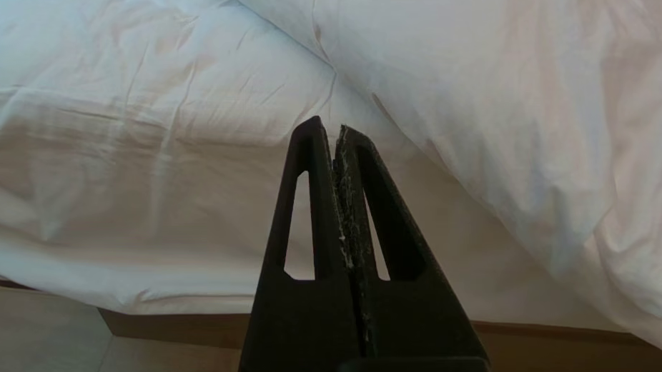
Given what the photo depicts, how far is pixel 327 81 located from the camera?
40.1cm

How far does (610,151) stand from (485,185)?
73 mm

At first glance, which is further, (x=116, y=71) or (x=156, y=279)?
(x=156, y=279)

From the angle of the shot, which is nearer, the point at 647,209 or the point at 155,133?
the point at 647,209

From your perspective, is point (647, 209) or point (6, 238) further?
point (6, 238)

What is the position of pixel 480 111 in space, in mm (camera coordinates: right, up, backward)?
(94, 47, -295)

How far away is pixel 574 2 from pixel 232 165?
0.29 m

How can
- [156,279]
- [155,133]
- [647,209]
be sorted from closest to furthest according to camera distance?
[647,209], [155,133], [156,279]

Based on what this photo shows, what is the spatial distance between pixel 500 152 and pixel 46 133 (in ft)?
1.30

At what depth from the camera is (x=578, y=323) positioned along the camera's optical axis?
502mm

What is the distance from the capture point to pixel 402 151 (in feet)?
1.29

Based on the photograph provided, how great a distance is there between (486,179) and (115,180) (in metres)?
0.34

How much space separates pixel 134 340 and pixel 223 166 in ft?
1.74

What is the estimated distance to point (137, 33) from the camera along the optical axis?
0.43 meters

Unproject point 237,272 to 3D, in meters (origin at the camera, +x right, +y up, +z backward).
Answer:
(-0.105, -0.096, -0.517)

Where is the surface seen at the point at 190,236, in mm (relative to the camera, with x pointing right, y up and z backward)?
(-150, -54, -489)

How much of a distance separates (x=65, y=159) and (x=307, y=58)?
0.26 m

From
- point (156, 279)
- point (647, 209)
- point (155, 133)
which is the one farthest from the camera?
point (156, 279)

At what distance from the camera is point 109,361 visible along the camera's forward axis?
76.9 cm

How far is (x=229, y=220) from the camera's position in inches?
18.44

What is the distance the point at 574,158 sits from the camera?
278 mm

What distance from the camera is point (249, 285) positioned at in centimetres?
51.5

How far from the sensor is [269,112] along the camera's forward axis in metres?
0.39
